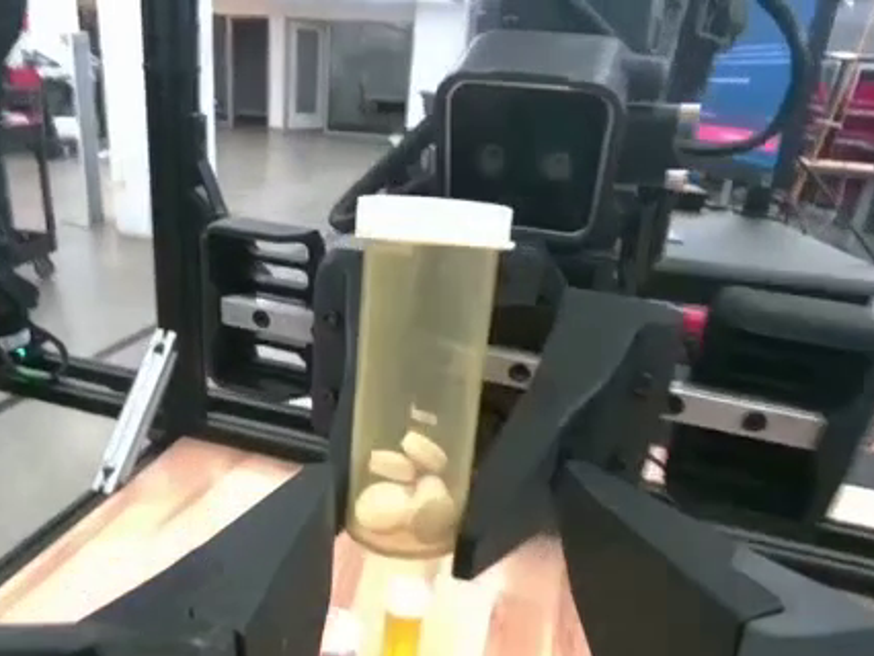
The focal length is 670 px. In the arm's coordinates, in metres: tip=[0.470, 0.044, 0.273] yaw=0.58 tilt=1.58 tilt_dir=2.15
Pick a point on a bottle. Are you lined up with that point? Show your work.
Bottle: pixel (423, 390)
Going straight down, the gripper lands: below the picture
Error right in the picture ≈ -0.003 m
Error up in the picture ≈ 0.009 m
Picture right, in the arm's axes = (cos(yaw), sin(yaw)) = (cos(0.58), sin(0.58)) = (0.836, 0.548)
Picture up, in the arm's axes = (-sin(yaw), cos(yaw)) = (-0.548, 0.836)
Move = error right × picture right + error up × picture up = -0.003 × (0.836, 0.548) + 0.009 × (-0.548, 0.836) = (-0.007, 0.006) m
Target = tip + move = (0.470, 0.044) + (-0.007, 0.006) = (0.463, 0.050) m
Distance to move = √((-0.007)² + 0.006²) = 0.009 m
Lined up (within 0.02 m)? 0.009 < 0.02, so yes
